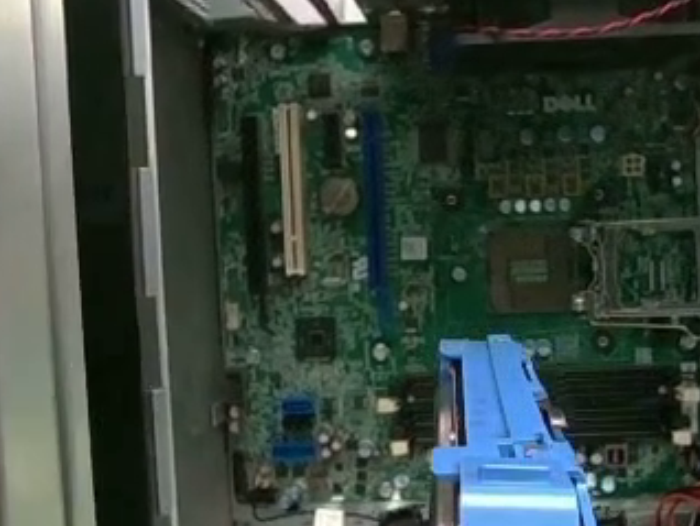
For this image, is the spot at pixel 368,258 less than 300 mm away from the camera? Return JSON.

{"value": false}

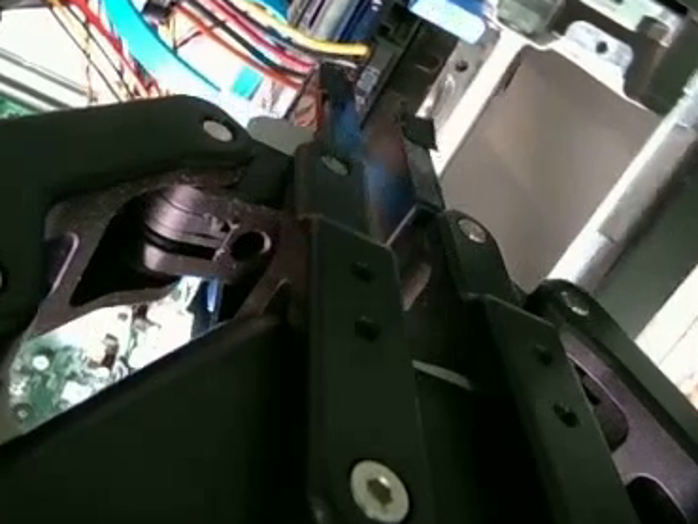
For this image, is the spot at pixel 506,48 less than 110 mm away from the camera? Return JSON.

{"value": false}

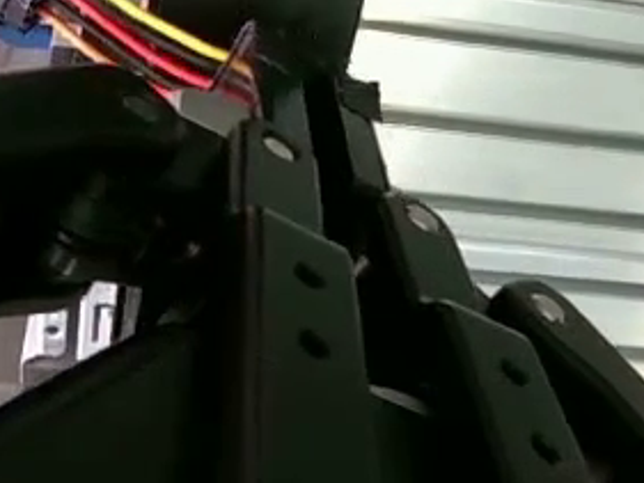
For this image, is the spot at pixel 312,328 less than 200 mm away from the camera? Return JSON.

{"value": true}

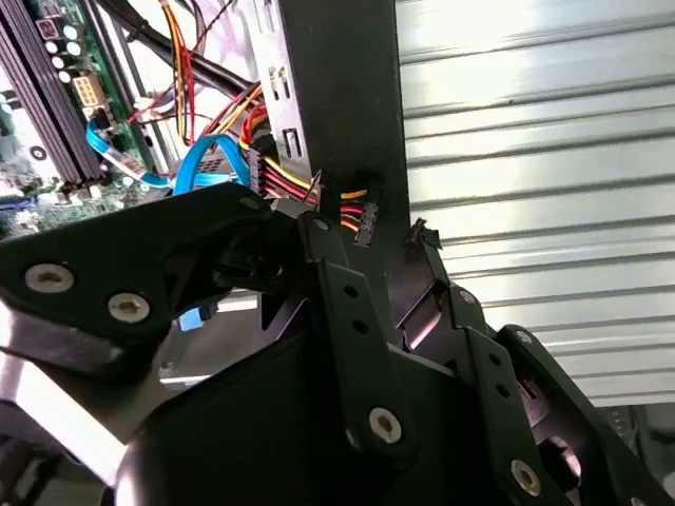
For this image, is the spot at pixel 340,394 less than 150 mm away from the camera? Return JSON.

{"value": true}

